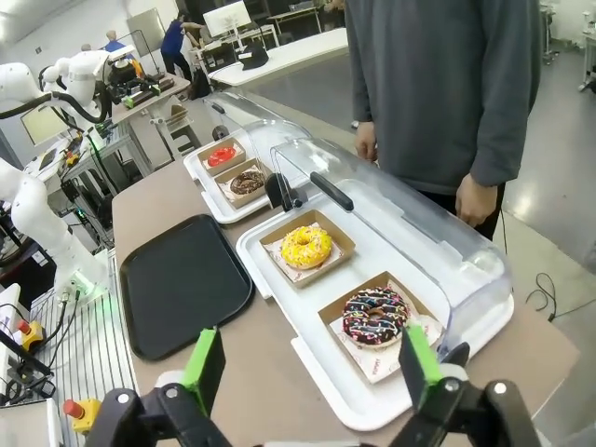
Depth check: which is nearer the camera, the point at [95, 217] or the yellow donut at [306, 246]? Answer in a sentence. It looks like the yellow donut at [306, 246] is nearer.
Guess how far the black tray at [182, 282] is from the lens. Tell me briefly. Maybe 64.7 centimeters.
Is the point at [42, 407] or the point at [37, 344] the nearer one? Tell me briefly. The point at [42, 407].
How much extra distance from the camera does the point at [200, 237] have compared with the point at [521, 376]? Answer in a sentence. The gap is 39.7 centimeters.
